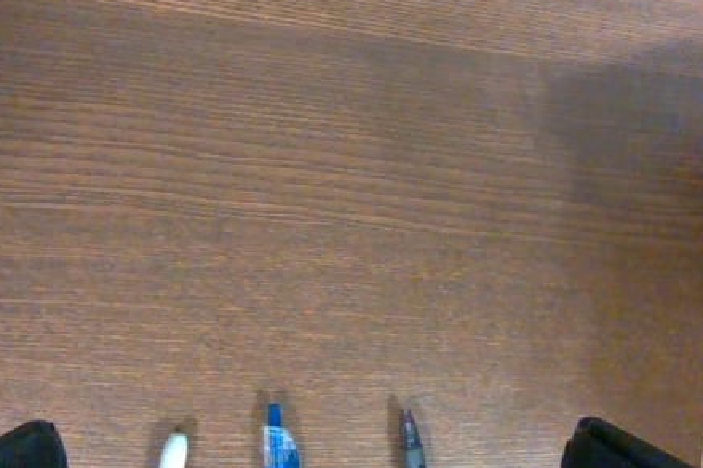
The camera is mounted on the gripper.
**Sweeping across the picture rightward, which of the blue pen @ (280, 446) or the white marker @ (173, 454) gets touched first? Answer in JSON.**
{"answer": "the white marker"}

**If a caption for this image read 'the white marker @ (173, 454) is on the right, the blue pen @ (280, 446) is on the left', would the caption contain an error? Answer in JSON.**
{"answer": "yes"}

